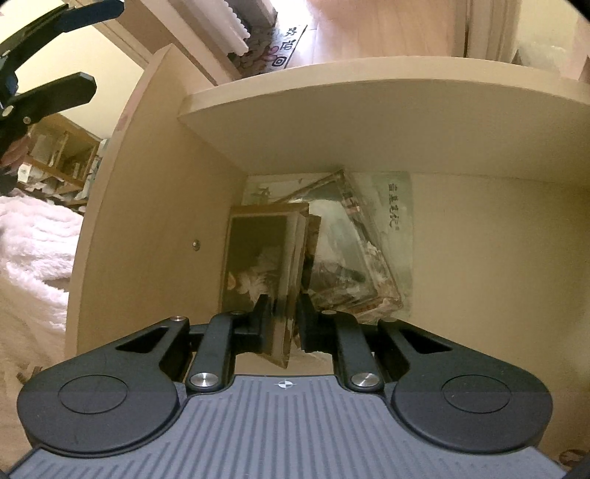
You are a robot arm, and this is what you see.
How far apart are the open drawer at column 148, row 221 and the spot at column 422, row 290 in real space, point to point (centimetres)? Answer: It comes to 17.8 cm.
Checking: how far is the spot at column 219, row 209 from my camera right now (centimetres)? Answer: Approximately 21.4 cm.
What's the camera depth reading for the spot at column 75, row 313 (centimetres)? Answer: Roughly 10.8 cm from the viewpoint.
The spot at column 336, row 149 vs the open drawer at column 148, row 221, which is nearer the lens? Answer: Closer: the open drawer at column 148, row 221
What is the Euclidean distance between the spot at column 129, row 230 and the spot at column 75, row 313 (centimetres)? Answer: It comes to 5.7 cm.
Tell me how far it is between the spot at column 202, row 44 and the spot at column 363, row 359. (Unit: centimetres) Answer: Somewhere around 125.9 cm.
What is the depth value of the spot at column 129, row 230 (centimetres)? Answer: Close to 13.8 cm.
